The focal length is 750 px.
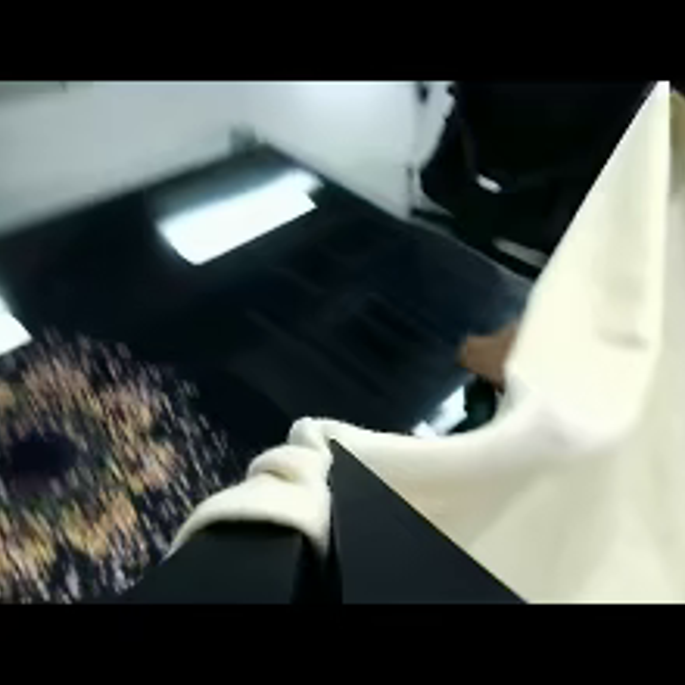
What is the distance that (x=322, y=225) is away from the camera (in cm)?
122.0

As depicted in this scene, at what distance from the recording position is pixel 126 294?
3.254 feet

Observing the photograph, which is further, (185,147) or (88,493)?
(185,147)

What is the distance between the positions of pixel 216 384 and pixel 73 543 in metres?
0.266

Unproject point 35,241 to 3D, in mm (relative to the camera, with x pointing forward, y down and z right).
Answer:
(1029, -141, -426)

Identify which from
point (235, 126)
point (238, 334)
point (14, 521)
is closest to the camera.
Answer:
point (14, 521)

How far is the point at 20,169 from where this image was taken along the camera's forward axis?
1139 mm

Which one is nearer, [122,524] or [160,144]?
[122,524]

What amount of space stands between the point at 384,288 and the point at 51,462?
1.826 feet

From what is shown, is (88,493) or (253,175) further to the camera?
(253,175)

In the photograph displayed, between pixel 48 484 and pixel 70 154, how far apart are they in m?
0.652

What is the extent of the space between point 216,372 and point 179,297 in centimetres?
14.8

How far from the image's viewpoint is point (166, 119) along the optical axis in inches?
53.05

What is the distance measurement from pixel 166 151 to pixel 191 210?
0.174 m

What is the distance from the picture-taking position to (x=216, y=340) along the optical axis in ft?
3.169

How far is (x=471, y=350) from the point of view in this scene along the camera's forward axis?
1.024m

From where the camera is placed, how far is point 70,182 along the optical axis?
1.149 m

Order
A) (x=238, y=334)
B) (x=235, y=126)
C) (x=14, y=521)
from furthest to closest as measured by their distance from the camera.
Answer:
(x=235, y=126) > (x=238, y=334) > (x=14, y=521)

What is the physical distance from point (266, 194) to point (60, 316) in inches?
17.48

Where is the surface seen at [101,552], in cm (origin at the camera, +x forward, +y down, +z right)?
(71.1, 20.3, -23.3)

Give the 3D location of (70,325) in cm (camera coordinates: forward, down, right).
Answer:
(92.6, -2.2, -34.1)

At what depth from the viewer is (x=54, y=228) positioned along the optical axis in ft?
3.475

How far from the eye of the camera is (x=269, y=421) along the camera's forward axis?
2.904ft
